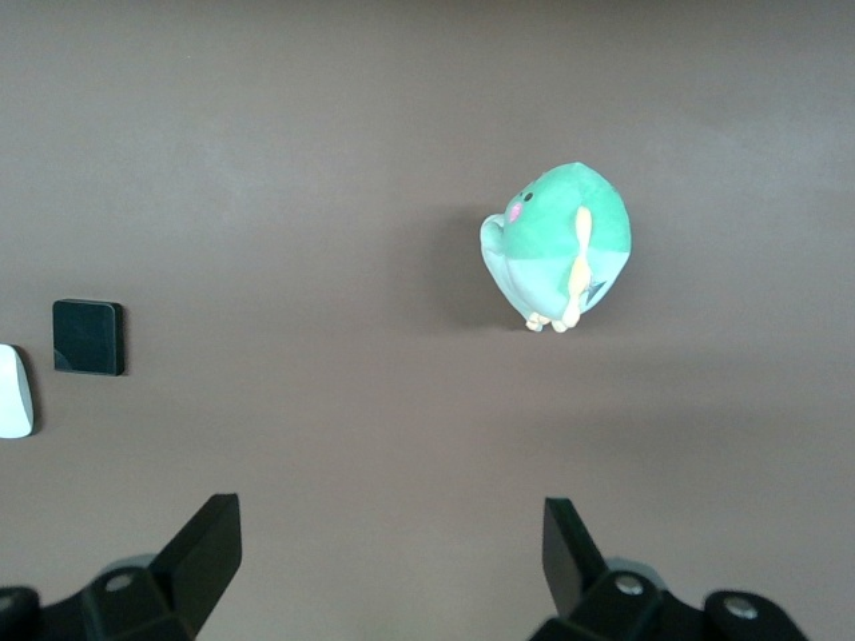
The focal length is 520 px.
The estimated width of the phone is 0.083 metres.
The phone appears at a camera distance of 0.588 metres.
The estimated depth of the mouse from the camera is 0.594 metres.
